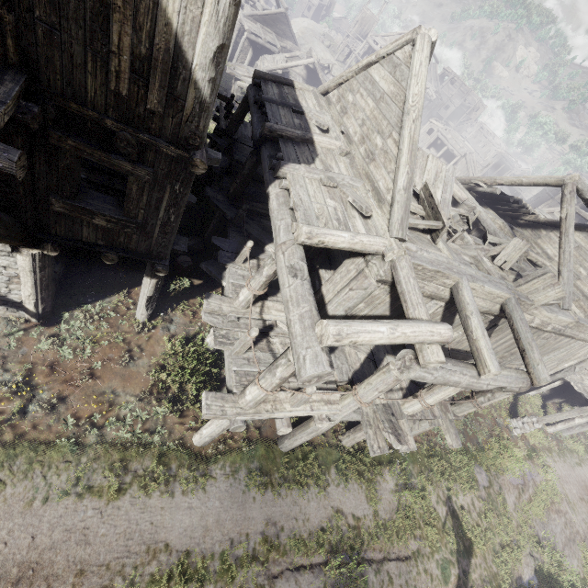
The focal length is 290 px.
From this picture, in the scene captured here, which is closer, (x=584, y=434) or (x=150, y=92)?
(x=150, y=92)

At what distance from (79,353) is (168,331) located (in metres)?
2.17

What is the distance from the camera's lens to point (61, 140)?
13.8ft

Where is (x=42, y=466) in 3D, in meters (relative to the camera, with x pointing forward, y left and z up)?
(5.80, 4.96, -3.40)

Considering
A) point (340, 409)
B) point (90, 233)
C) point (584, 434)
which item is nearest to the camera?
point (90, 233)

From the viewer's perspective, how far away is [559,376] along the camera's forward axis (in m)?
16.1

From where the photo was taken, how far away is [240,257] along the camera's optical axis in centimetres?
808

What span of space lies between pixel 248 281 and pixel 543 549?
50.5ft

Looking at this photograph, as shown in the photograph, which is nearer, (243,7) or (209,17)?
(209,17)

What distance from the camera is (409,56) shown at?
7.41 metres

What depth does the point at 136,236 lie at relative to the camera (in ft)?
19.7

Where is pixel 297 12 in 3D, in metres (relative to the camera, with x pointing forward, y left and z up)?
(74.44, -0.81, 71.30)

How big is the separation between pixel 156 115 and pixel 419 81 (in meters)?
6.20

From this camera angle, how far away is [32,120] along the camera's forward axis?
364cm

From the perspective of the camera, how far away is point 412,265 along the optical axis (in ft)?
21.1

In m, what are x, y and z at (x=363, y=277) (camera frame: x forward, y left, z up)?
(6.91, -1.63, 0.40)

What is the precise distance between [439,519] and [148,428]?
383 inches

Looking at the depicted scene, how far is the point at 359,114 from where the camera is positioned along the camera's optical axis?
29.2ft

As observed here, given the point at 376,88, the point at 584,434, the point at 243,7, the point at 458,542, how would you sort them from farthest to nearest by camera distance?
the point at 243,7, the point at 584,434, the point at 458,542, the point at 376,88

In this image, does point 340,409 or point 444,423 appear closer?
point 340,409

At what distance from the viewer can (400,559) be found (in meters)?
8.30

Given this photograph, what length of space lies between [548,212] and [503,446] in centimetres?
2279

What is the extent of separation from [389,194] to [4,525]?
391 inches
